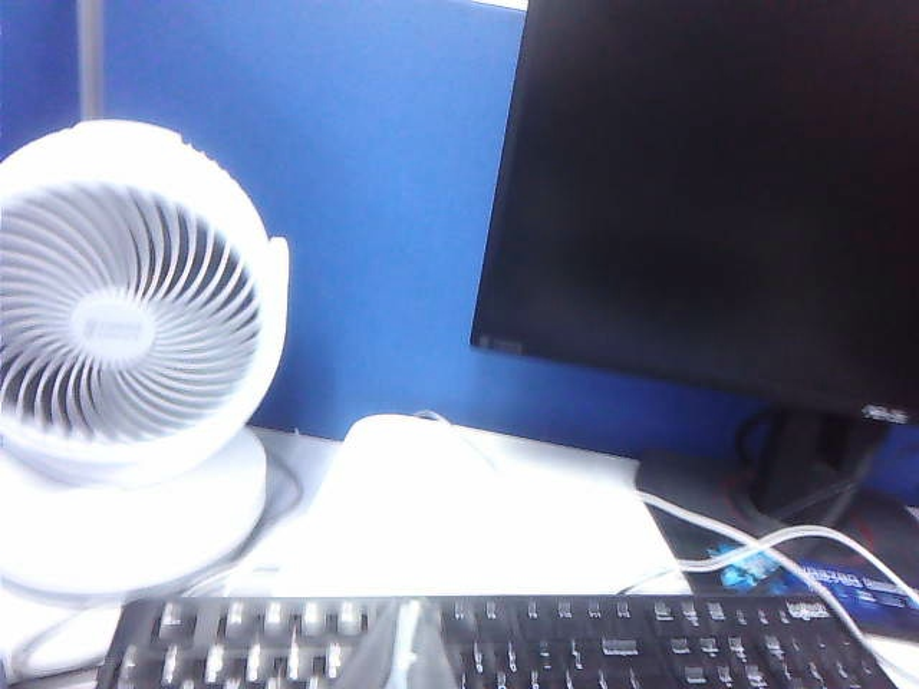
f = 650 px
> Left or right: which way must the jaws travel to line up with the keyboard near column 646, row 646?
right
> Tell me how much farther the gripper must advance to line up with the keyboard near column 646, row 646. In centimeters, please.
18.1 centimeters
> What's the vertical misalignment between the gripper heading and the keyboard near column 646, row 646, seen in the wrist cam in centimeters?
down 25.2 centimeters
